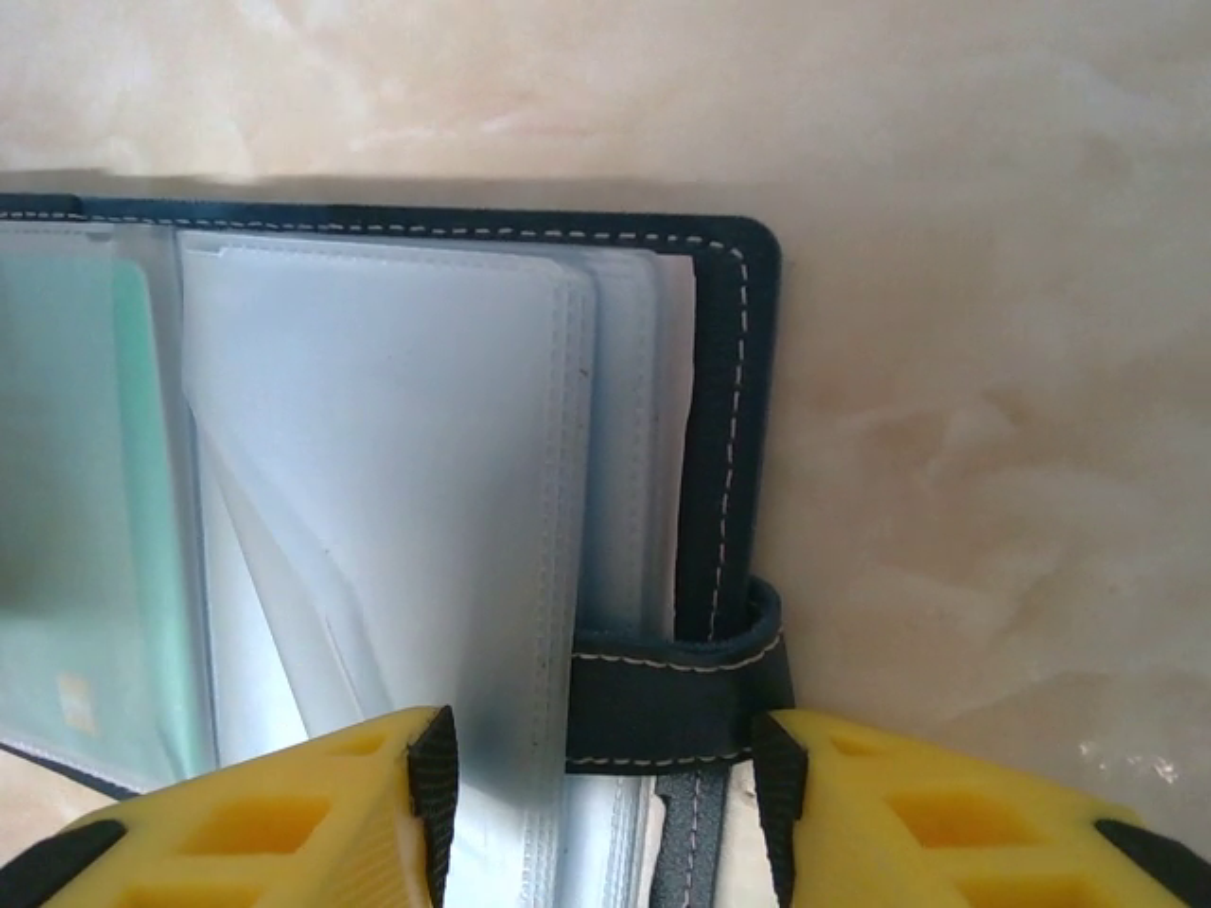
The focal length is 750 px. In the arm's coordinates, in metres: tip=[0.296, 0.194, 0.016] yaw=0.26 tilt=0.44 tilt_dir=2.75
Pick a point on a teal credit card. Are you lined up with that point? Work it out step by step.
Teal credit card: at (103, 653)
Spot straight below the gripper: (610, 743)
Error right in the image ≈ -0.090 m
Error up in the image ≈ -0.002 m
Image right, in the arm's axes = (cos(yaw), sin(yaw)) = (cos(0.26), sin(0.26)) = (0.966, 0.257)
Image up, in the arm's axes = (-sin(yaw), cos(yaw)) = (-0.257, 0.966)
Move = error right × image right + error up × image up = -0.090 × (0.966, 0.257) + (-0.002) × (-0.257, 0.966) = (-0.086, -0.025) m
Target = tip + move = (0.296, 0.194) + (-0.086, -0.025) = (0.210, 0.169) m
Length of the move = √((-0.086)² + (-0.025)²) = 0.090 m
Lined up (within 0.02 m)? 0.090 ≥ 0.02, so no
